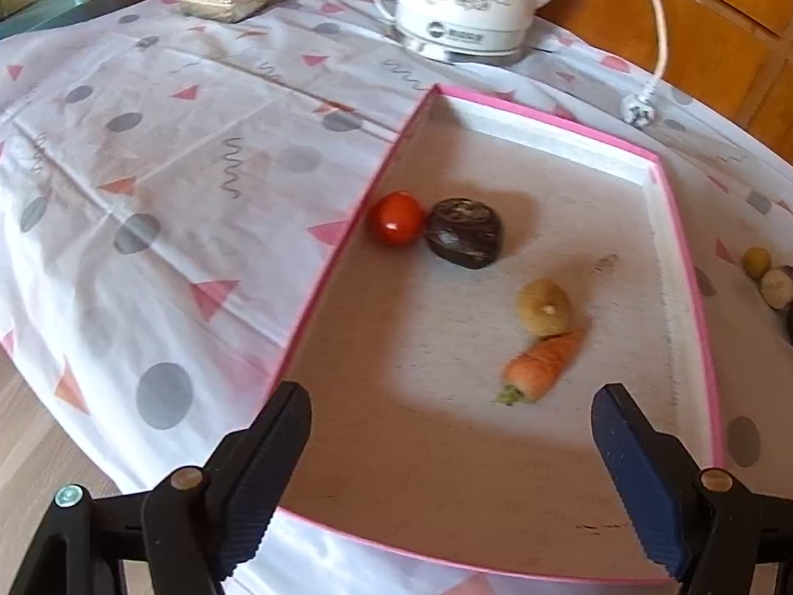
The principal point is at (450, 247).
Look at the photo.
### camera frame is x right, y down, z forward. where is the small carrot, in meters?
(0.038, 0.041, 0.182)

